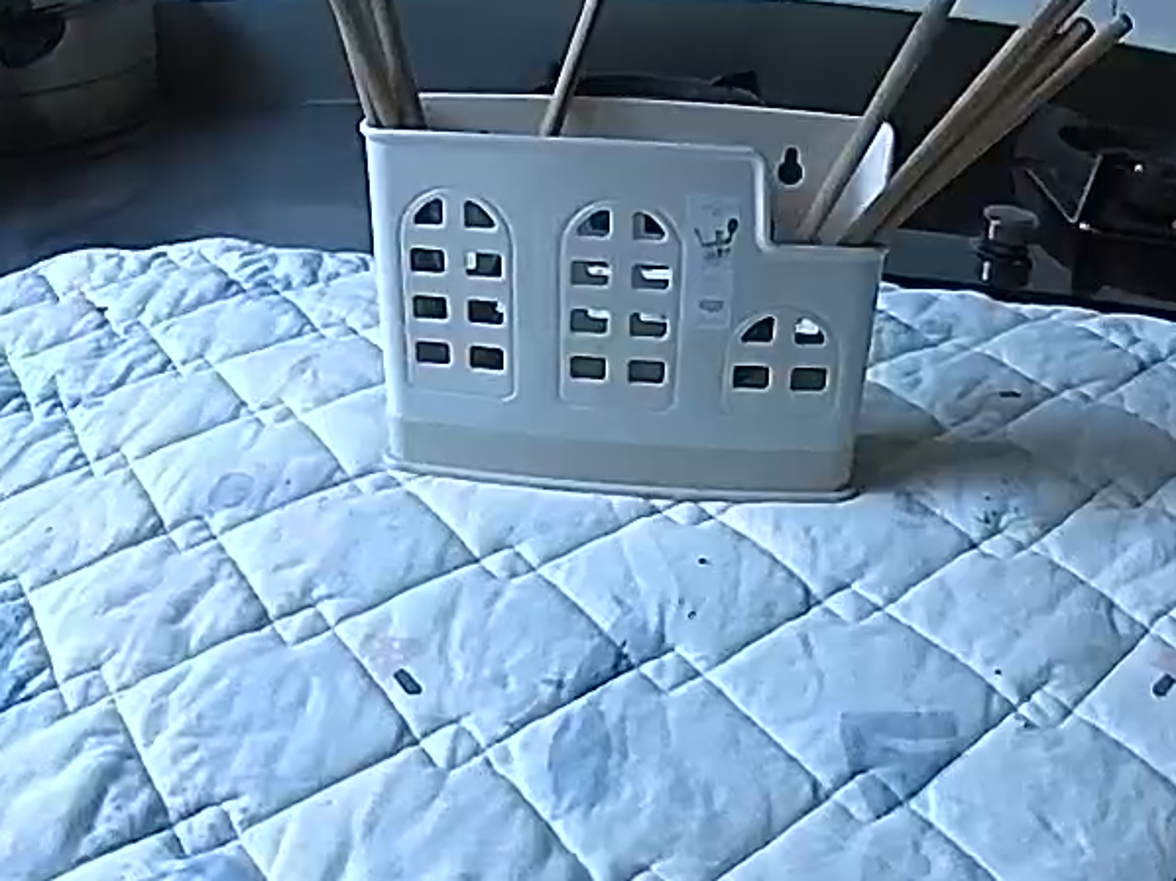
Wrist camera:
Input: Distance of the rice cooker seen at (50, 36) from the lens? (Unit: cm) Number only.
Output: 93.3
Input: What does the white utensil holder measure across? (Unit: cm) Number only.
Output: 18.7
